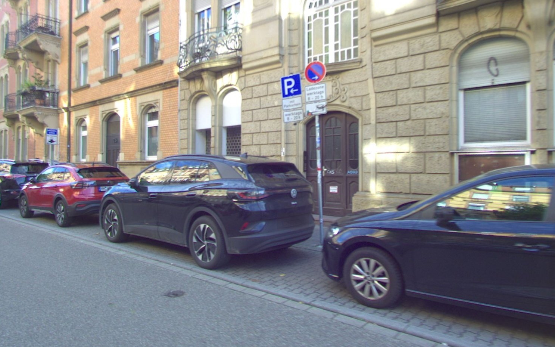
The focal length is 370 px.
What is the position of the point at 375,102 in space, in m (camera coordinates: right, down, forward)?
(2.04, -1.43, 7.84)

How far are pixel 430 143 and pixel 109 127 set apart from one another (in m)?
13.4

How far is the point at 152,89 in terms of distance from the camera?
42.1ft

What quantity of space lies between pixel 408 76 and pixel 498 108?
1646 mm

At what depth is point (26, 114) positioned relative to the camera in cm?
1793

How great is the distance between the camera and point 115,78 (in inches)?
579

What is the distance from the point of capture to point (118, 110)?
47.9 ft

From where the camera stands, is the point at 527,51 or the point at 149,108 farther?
the point at 149,108

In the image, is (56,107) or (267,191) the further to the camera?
(56,107)

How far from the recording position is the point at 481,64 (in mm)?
6854

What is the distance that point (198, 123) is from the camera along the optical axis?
11842 millimetres

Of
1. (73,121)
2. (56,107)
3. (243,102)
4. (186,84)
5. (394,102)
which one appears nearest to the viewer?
(394,102)

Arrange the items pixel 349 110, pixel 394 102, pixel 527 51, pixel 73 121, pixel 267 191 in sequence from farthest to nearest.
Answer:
1. pixel 73 121
2. pixel 349 110
3. pixel 394 102
4. pixel 527 51
5. pixel 267 191

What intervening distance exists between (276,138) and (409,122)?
11.0 feet

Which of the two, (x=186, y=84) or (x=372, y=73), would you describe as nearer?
(x=372, y=73)

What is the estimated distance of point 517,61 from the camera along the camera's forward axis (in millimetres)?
6518

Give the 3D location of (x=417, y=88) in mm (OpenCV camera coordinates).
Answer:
(2706, -1608, 7312)

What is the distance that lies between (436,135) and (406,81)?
118cm

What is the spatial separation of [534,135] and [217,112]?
772 cm

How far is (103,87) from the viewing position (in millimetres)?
15408

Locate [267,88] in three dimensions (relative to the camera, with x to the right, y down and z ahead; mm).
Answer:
(-268, -2169, 9674)

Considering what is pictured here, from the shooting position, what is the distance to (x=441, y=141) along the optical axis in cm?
706

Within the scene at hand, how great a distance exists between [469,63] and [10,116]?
934 inches
